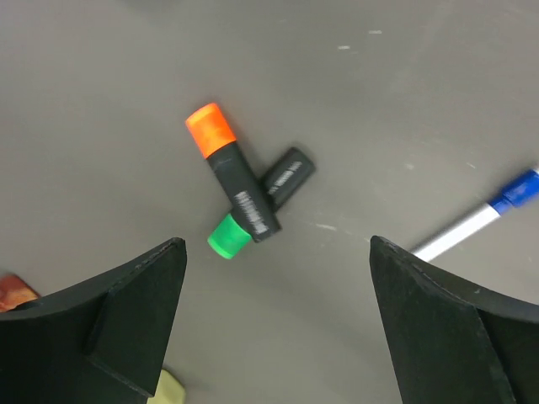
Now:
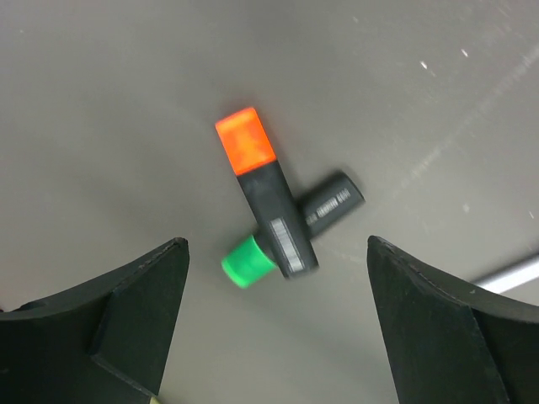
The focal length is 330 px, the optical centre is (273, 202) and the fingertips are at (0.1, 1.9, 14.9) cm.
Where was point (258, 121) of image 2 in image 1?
[219, 113]
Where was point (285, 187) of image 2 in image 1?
[246, 164]
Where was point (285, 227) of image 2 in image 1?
[248, 196]
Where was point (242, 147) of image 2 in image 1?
[207, 135]
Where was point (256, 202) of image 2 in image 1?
[223, 179]
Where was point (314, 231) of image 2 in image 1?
[277, 201]
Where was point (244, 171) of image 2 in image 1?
[211, 154]
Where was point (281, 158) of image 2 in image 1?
[242, 141]
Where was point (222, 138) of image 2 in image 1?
[192, 130]
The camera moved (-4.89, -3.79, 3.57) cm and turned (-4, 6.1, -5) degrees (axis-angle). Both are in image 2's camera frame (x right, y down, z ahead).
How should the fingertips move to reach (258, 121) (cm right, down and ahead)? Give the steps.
In image 1: (219, 113)
Lens distortion: small
Without the rotation = (219, 113) rotated by (4, -6.1, 5) degrees = (190, 79)
Disparity in x = 190 − 258 = -68 px
Pixels from centre = 190 − 273 = -83 px
Depth = (focal length × move right − pixels from centre × move ahead) / disparity = (330 × (-4.89) − (-83) × 3.57) / (-68) = (-1613.7 − (-296.31)) / (-68) = -1317.39 / (-68) = 19.4 cm
Right of the camera = (x − centre x) × depth / focal length = (258 − 273) × 19.4 / 330 = -0.9 cm
Down from the camera = (y − centre y) × depth / focal length = (121 − 202) × 19.4 / 330 = -4.8 cm
Offset = (right, down, depth) − fingertips = (-0.9, -4.8, 19.4) − (0.1, 1.9, 14.9) = (-1.0, -6.7, 4.5) cm
Would closing now pinch that exact spot? no
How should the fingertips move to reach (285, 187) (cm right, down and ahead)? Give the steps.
In image 1: (246, 164)
Lens distortion: small
Without the rotation = (246, 164) rotated by (4, -6.1, 5) degrees = (214, 136)
Disparity in x = 214 − 285 = -71 px
Pixels from centre = 214 − 273 = -59 px
Depth = (focal length × move right − pixels from centre × move ahead) / disparity = (330 × (-4.89) − (-59) × 3.57) / (-71) = (-1613.7 − (-210.63)) / (-71) = -1403.07 / (-71) = 19.8 cm
Right of the camera = (x − centre x) × depth / focal length = (285 − 273) × 19.8 / 330 = 0.7 cm
Down from the camera = (y − centre y) × depth / focal length = (187 − 202) × 19.8 / 330 = -0.9 cm
Offset = (right, down, depth) − fingertips = (0.7, -0.9, 19.8) − (0.1, 1.9, 14.9) = (0.6, -2.8, 4.9) cm
Would closing now pinch that exact spot? no
